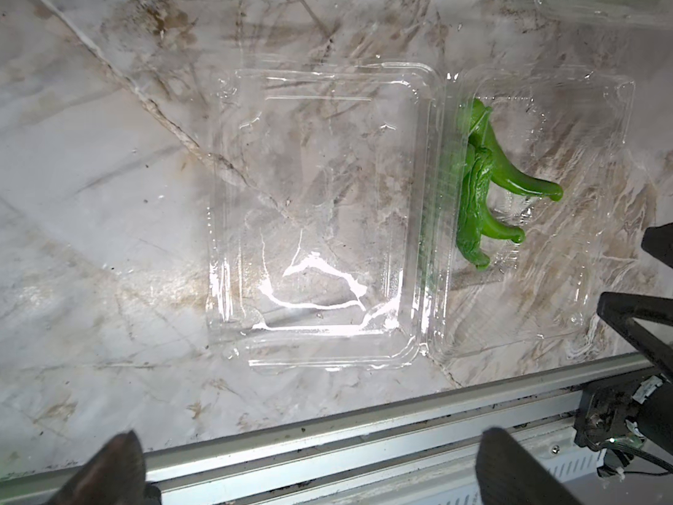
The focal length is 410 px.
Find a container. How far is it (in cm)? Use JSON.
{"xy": [334, 150], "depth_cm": 26.1}
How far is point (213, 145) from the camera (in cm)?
23.4
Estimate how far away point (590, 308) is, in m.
0.397
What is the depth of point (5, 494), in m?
0.241
